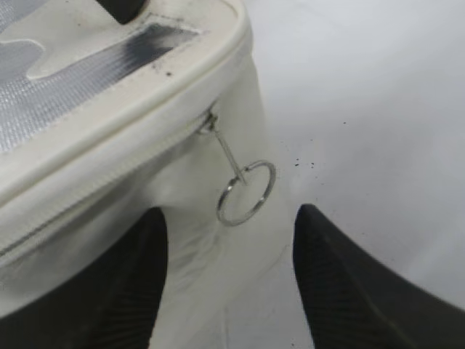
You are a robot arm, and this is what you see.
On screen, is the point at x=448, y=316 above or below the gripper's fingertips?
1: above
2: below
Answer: 2
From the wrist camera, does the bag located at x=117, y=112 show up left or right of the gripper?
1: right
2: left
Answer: 2
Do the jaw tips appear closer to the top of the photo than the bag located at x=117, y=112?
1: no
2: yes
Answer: 1
